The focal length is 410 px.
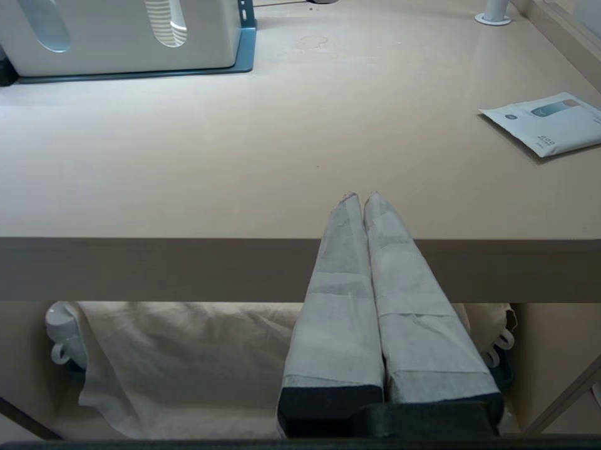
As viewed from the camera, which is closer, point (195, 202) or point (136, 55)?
point (195, 202)

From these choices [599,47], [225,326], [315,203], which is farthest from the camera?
[225,326]

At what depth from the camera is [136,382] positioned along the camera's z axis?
71.0 centimetres

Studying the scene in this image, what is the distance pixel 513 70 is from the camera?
1.689 feet

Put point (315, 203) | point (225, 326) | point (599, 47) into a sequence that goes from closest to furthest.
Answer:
point (315, 203)
point (599, 47)
point (225, 326)

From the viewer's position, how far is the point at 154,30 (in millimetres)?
504

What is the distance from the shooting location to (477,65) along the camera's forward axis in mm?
528

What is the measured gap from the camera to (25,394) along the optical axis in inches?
26.08

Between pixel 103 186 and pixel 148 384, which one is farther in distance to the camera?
pixel 148 384

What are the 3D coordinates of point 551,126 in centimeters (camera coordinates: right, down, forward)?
(26.1, -10.3, 40.6)

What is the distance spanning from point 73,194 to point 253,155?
0.538 feet

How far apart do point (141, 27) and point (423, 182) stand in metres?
0.384

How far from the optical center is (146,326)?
2.213 feet

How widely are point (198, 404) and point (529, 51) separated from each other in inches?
30.22

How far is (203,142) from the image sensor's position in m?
0.424

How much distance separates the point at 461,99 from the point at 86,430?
80.1 cm

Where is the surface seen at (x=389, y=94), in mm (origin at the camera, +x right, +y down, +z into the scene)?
(107, -156, 481)

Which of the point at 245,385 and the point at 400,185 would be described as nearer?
the point at 400,185

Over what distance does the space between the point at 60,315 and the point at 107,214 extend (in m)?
0.414

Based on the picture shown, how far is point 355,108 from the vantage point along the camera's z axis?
460 millimetres

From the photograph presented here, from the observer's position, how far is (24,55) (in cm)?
52.2

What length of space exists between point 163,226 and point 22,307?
18.15 inches

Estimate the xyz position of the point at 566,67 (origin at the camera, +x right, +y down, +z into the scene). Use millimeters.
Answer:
(352, -208, 515)
